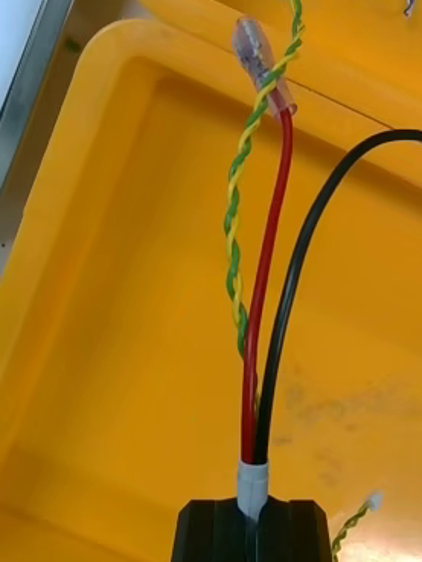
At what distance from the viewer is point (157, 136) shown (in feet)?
0.99

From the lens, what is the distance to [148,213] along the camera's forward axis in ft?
1.03

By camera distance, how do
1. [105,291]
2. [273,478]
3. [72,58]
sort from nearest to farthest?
[72,58]
[105,291]
[273,478]

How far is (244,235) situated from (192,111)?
0.222ft

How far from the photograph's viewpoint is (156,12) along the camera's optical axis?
0.725ft

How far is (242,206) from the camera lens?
30.6cm

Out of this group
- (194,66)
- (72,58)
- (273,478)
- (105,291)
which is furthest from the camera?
(273,478)

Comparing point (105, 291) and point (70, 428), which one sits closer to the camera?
point (105, 291)

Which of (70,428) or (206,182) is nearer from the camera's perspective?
(206,182)

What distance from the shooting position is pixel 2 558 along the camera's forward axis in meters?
0.34

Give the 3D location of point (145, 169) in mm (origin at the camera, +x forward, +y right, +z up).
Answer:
(306, -33, 57)

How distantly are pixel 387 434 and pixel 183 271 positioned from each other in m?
0.14

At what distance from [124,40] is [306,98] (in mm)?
74

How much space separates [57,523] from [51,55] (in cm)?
26.5

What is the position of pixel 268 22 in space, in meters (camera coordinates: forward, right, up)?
(0.279, 0.028, 0.125)

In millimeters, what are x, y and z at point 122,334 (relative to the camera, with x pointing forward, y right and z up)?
(334, -47, -28)

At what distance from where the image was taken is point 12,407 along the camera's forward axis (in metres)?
0.33

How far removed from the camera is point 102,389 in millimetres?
345

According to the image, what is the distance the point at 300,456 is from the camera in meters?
0.34

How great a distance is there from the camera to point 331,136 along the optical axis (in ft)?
0.76

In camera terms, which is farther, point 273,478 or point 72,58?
point 273,478

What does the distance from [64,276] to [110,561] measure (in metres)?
0.18

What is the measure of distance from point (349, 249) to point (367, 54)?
0.321 feet
